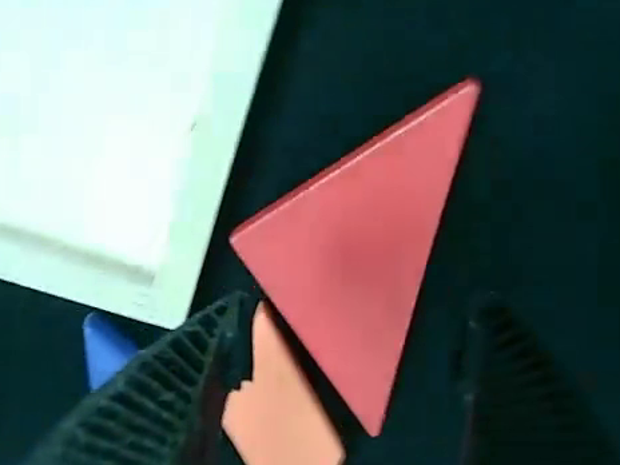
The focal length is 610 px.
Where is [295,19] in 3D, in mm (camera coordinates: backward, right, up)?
(-139, -3, 49)

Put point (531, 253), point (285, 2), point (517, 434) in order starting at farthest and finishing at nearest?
point (531, 253)
point (285, 2)
point (517, 434)

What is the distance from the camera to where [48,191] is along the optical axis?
14.8 cm

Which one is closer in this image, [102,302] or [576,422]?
[576,422]

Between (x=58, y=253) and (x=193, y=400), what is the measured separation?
0.241 ft

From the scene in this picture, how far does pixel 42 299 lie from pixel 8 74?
0.06 meters

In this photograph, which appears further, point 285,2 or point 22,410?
point 22,410

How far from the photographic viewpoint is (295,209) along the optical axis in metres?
0.15

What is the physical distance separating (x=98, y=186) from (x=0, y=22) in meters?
0.04

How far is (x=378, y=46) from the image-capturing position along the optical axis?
141mm

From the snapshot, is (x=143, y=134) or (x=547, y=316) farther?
(x=547, y=316)

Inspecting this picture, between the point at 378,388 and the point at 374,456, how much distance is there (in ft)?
0.09

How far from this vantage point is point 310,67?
0.467 ft

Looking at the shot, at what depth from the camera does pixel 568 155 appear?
15.1cm

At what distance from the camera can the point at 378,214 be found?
0.485 feet

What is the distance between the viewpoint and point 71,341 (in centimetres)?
16.2

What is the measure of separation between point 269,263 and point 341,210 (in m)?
0.02

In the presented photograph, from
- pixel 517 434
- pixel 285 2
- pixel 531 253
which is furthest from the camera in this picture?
pixel 531 253

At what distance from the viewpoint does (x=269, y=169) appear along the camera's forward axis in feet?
0.49

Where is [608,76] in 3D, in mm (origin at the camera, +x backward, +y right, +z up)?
(-145, 70, 37)

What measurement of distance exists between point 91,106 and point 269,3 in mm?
48

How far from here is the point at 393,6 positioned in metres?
0.14

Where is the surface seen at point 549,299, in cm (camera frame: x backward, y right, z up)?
(-16.4, 6.3, -1.8)
